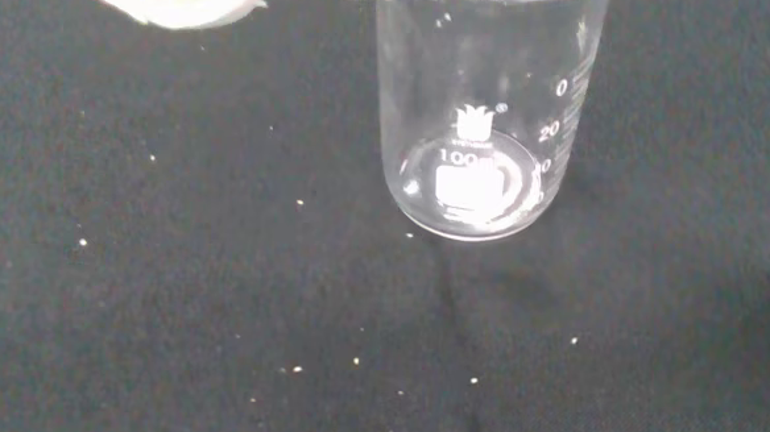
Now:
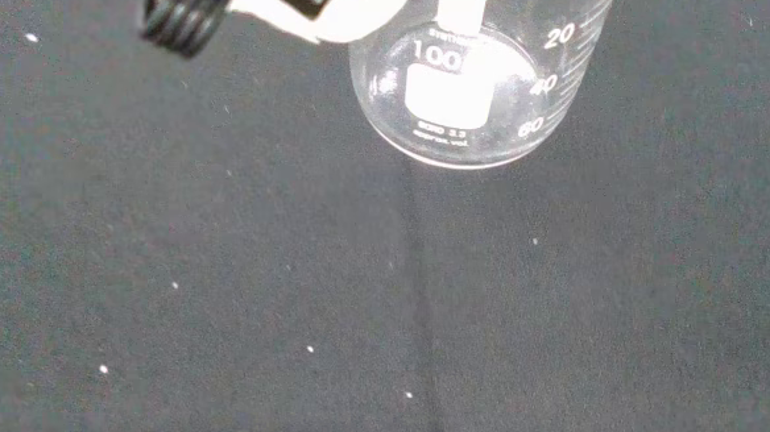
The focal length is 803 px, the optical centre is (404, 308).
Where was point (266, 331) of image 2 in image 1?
[253, 191]
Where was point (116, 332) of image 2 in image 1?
[96, 208]
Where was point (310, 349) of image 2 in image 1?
[300, 203]
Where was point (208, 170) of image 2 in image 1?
[180, 48]
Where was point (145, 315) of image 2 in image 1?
[125, 189]
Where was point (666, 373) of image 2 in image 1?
[694, 183]
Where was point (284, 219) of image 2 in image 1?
[262, 84]
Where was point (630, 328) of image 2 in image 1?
[649, 144]
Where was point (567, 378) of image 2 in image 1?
[583, 201]
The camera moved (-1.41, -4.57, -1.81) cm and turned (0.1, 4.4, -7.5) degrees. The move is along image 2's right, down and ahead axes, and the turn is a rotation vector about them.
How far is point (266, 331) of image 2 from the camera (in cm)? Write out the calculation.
Match in image 1: (253, 191)
Lens distortion: small
Without the rotation = (253, 191) rotated by (-0.1, -4.4, 7.5) degrees = (205, 167)
Shift in y = 167 − 331 = -164 px
Pixels from centre = 167 − 308 = -141 px
Depth = (focal length × move down − pixels from centre × move ahead) / shift = (803 × (-4.57) − (-141) × (-1.81)) / (-164) = (-3669.71 − 255.21) / (-164) = -3924.92 / (-164) = 23.9 cm
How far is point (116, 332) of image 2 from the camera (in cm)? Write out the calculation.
Match in image 1: (96, 208)
Lens distortion: small
Without the rotation = (96, 208) rotated by (-0.1, -4.4, 7.5) degrees = (40, 161)
Shift in y = 161 − 332 = -171 px
Pixels from centre = 161 − 308 = -147 px
Depth = (focal length × move down − pixels from centre × move ahead) / shift = (803 × (-4.57) − (-147) × (-1.81)) / (-171) = (-3669.71 − 266.07) / (-171) = -3935.78 / (-171) = 23.0 cm
